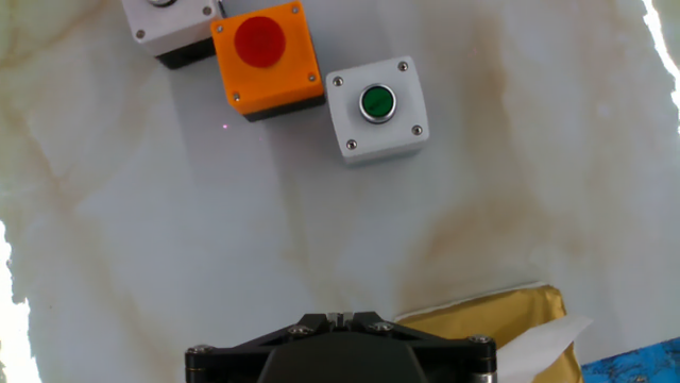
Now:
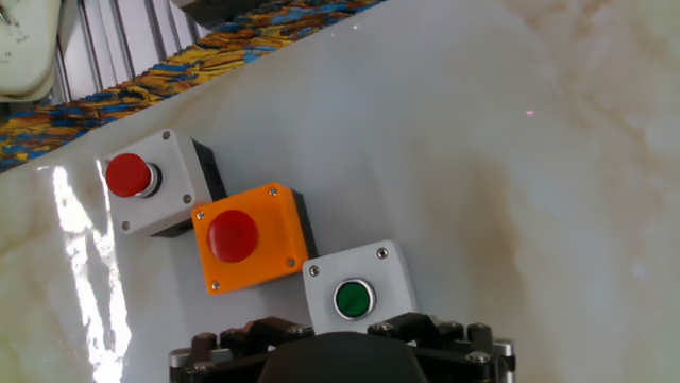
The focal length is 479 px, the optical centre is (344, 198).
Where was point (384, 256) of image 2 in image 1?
[404, 69]
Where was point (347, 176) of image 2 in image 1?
[355, 18]
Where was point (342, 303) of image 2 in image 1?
[368, 105]
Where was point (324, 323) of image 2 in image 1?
[348, 132]
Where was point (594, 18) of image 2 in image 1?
out of view
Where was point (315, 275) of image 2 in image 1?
[338, 85]
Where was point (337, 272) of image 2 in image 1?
[360, 82]
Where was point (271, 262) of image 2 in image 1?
[293, 75]
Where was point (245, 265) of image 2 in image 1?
[268, 77]
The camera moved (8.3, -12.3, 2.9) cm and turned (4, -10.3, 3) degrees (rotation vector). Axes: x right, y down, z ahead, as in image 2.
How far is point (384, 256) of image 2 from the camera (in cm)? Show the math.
Same point in image 1: (404, 69)
Lens distortion: small
Corrected for the turn = (404, 69) rotated by (-4, 10.3, -3) degrees = (486, 95)
Parallax in y = 95 − 256 = -161 px
Pixels from centre = 95 − 198 = -103 px
Depth = (focal length × move down − pixels from centre × move ahead) ÷ parallax = (479 × (-12.3) − (-103) × 2.9) ÷ (-161) = (-5891.7 − (-298.7)) ÷ (-161) = -5593 ÷ (-161) = 34.7 cm
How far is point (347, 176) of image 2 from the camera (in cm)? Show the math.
Same point in image 1: (355, 18)
Lens distortion: small
Corrected for the turn = (355, 18) rotated by (-4, 10.3, -3) degrees = (433, 50)
Parallax in y = 50 − 176 = -126 px
Pixels from centre = 50 − 198 = -148 px
Depth = (focal length × move down − pixels from centre × move ahead) ÷ parallax = (479 × (-12.3) − (-148) × 2.9) ÷ (-126) = (-5891.7 − (-429.2)) ÷ (-126) = -5462.5 ÷ (-126) = 43.4 cm
